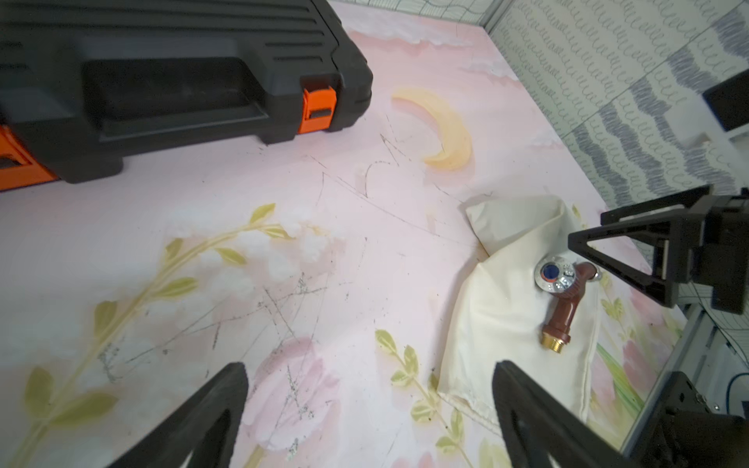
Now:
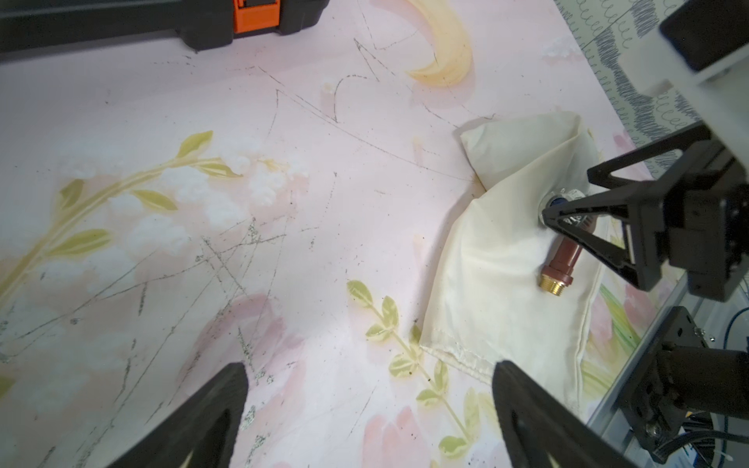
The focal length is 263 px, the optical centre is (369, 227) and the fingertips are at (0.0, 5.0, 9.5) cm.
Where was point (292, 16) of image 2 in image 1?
[338, 121]
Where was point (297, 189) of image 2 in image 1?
[336, 250]
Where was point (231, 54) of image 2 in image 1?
[292, 146]
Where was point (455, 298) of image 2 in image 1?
[467, 349]
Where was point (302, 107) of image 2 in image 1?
[341, 185]
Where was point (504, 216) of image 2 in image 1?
[506, 279]
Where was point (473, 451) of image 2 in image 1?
out of view
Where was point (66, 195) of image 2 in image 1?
[169, 250]
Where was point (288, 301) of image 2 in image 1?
[327, 344]
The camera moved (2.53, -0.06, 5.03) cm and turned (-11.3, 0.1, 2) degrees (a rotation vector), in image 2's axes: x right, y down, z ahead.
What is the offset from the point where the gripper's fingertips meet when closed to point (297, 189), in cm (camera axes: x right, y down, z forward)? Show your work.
In image 1: (336, 250)
Lens distortion: small
Corrected for the turn = (336, 250) rotated by (11.3, -0.1, -2) degrees = (335, 199)
Disparity in x = 335 − 297 = 38 px
Pixels from centre = 335 − 369 = -34 px
Depth = (focal length × move right − pixels from centre × move ahead) / disparity = (263 × 2.53 − (-34) × 5.03) / 38 = (665.39 − (-171.02)) / 38 = 836.41 / 38 = 22.0 cm
Right of the camera ≈ -6.0 cm
Down from the camera ≈ -3.0 cm
From the fingertips = (right, down, depth) − fingertips = (-6.0, -3.0, 22.0) − (0.0, 5.0, 9.5) = (-6.0, -8.0, 12.5) cm
Between the fingers? no
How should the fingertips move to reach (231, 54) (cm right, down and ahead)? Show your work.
In image 1: (292, 146)
Lens distortion: small
Corrected for the turn = (292, 146) rotated by (11.3, -0.1, -2) degrees = (281, 88)
Disparity in x = 281 − 231 = 50 px
Pixels from centre = 281 − 369 = -88 px
Depth = (focal length × move right − pixels from centre × move ahead) / disparity = (263 × 2.53 − (-88) × 5.03) / 50 = (665.39 − (-442.64)) / 50 = 1108.03 / 50 = 22.2 cm
Right of the camera ≈ -11.6 cm
Down from the camera ≈ -13.7 cm
From the fingertips = (right, down, depth) − fingertips = (-11.6, -13.7, 22.2) − (0.0, 5.0, 9.5) = (-11.6, -18.7, 12.7) cm
Between the fingers? no
